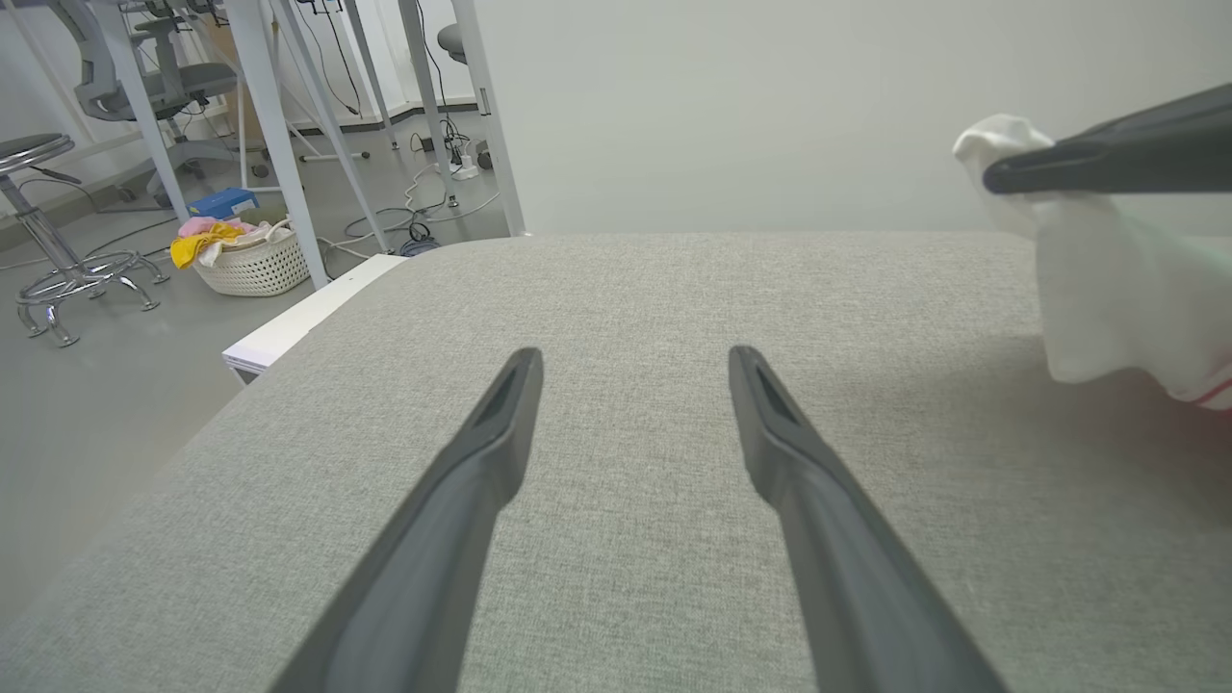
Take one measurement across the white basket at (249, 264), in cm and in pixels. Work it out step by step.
Real span: about 12.5 cm
Opposite edges: (247, 247), (255, 296)
Span in the image = sqrt((255 - 247)^2 + (296 - 247)^2) = 50 px
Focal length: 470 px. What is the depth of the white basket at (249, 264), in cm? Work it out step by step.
Distance from the camera = focal length * real span / span in the image = 470 * 12.5 / 50 = 117.5 cm
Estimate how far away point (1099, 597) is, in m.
0.15
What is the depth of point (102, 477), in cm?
77.7
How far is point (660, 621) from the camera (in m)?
0.17
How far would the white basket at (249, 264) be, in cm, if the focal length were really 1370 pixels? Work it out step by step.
Distance from the camera = focal length * real span / span in the image = 1370 * 12.5 / 50 = 342.5 cm
